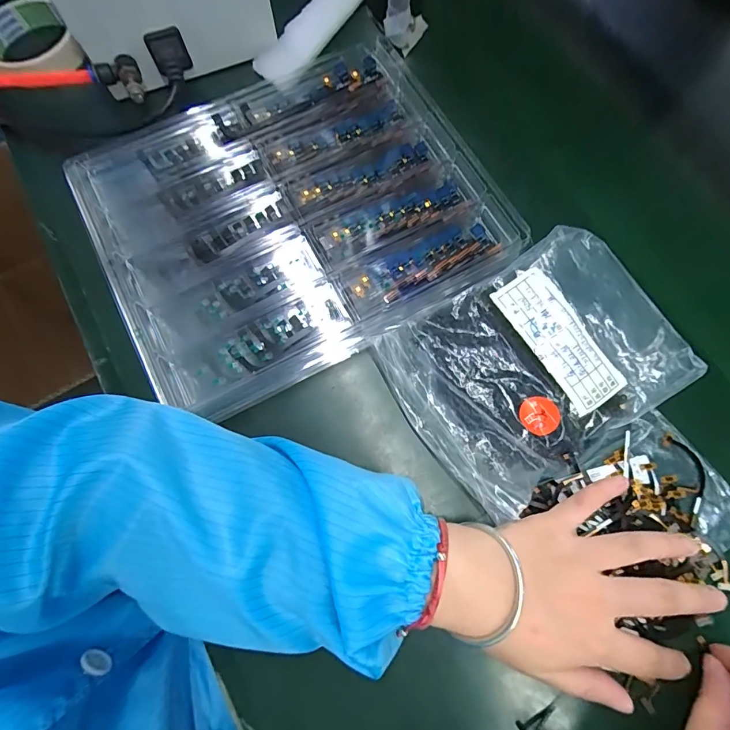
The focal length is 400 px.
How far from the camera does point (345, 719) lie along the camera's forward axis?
23.4cm

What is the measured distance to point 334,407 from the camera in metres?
0.283

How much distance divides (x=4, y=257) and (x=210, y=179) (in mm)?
711

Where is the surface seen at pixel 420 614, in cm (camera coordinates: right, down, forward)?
(2.8, 12.7, 20.4)

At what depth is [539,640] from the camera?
20.4 centimetres

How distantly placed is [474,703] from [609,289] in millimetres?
268

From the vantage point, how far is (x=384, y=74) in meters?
0.327

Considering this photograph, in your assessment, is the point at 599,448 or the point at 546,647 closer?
the point at 546,647

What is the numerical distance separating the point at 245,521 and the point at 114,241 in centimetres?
23.5

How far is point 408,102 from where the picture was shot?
1.040 feet

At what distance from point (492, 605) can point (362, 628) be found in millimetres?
71

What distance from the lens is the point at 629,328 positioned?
276 mm

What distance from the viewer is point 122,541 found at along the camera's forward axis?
19.1 cm

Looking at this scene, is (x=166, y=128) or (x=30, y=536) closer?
(x=30, y=536)

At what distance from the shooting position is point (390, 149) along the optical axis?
1.030 ft

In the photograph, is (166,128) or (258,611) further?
(166,128)

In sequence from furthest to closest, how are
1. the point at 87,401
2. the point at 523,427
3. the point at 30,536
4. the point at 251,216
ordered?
the point at 251,216 → the point at 523,427 → the point at 87,401 → the point at 30,536

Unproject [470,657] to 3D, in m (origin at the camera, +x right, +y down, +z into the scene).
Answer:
(0.063, 0.175, 0.241)

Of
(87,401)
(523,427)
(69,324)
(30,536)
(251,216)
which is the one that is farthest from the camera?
(69,324)

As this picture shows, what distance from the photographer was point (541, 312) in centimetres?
26.5

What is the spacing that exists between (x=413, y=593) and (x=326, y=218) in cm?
24.0

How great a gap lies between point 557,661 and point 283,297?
260 millimetres

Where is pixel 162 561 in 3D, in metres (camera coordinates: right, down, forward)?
(-0.098, 0.094, 0.193)
